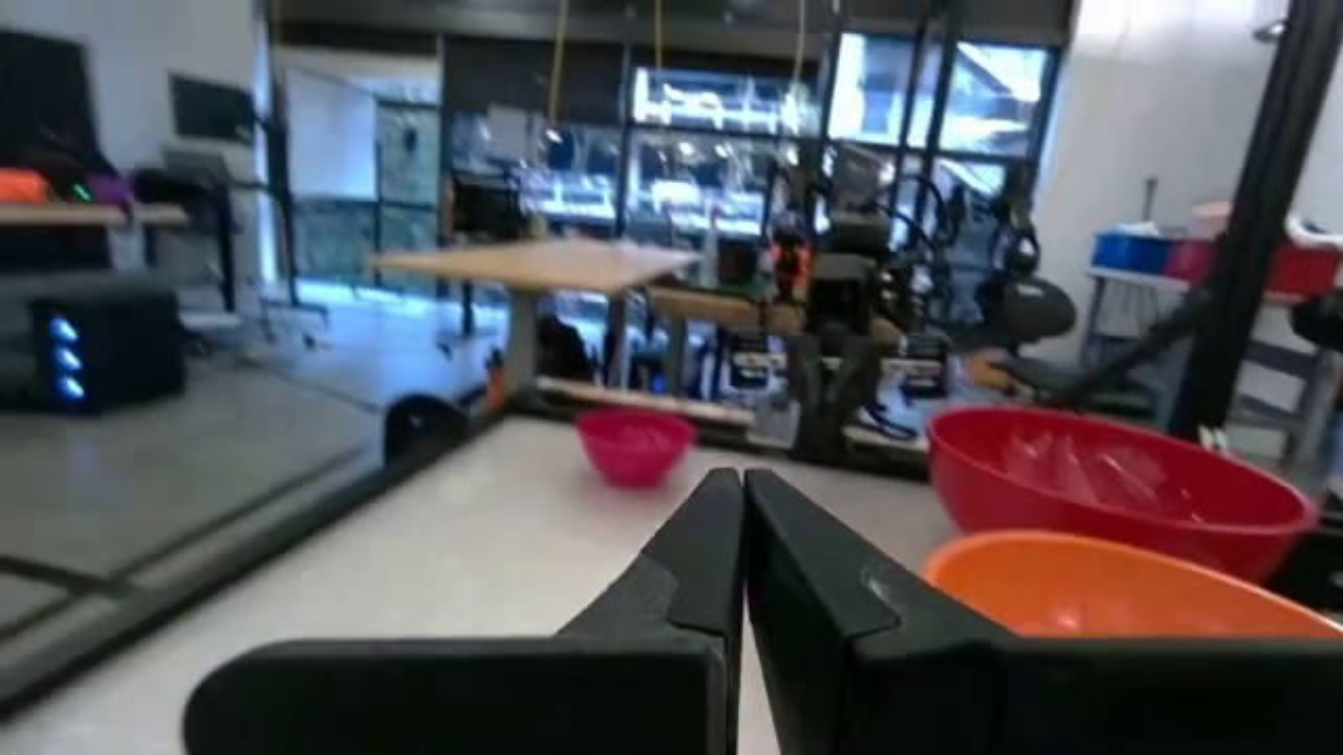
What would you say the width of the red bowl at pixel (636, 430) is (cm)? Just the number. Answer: 9.6
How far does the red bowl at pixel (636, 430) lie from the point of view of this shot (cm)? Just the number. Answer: 69.3
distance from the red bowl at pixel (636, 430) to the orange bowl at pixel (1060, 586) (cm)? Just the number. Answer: 40.8
